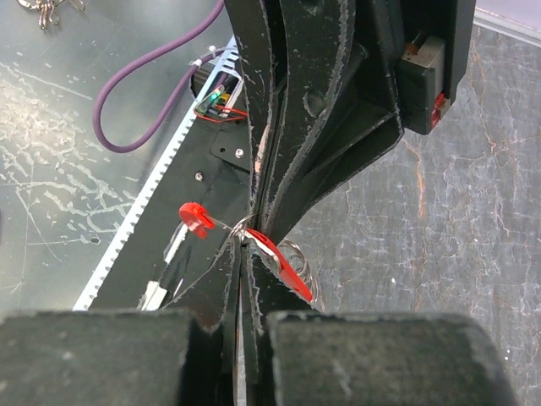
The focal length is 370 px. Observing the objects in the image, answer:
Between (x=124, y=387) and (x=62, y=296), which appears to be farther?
(x=62, y=296)

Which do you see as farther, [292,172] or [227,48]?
[227,48]

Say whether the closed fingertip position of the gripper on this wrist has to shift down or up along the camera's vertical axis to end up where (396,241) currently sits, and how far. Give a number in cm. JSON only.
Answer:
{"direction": "down", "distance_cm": 2.5}

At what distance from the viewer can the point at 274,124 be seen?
13.3 cm

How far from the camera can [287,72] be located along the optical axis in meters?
0.115

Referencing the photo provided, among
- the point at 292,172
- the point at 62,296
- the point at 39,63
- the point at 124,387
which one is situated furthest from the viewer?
the point at 39,63

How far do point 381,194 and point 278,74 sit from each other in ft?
1.078

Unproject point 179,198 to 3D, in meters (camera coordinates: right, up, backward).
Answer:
(-0.102, 0.005, -0.402)

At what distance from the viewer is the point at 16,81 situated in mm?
429

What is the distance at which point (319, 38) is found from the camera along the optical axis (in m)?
0.097

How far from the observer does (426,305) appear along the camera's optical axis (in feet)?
1.292

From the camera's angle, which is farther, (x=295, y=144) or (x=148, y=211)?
(x=148, y=211)

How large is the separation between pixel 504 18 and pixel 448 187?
0.287 m

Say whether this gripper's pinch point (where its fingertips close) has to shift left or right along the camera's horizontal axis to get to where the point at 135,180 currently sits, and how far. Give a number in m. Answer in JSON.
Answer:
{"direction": "left", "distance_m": 0.141}

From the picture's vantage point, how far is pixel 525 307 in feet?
1.316

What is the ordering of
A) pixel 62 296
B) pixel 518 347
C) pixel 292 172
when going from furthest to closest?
1. pixel 518 347
2. pixel 62 296
3. pixel 292 172

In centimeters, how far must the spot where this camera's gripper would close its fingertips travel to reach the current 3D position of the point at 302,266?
25.4

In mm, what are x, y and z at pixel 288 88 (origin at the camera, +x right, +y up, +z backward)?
(6, 37, -119)

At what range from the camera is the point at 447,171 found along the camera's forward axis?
44.0 cm

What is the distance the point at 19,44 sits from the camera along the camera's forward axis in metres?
0.444

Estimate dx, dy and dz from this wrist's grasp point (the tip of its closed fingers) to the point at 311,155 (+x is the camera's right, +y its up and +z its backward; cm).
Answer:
(2.8, 3.6, 0.3)

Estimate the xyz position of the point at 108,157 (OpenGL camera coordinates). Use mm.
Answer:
(-188, 52, -410)

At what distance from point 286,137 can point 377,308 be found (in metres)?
0.309

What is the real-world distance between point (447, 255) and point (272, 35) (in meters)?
0.372

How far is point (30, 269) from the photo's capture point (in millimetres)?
369

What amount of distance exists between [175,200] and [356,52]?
31.8 centimetres
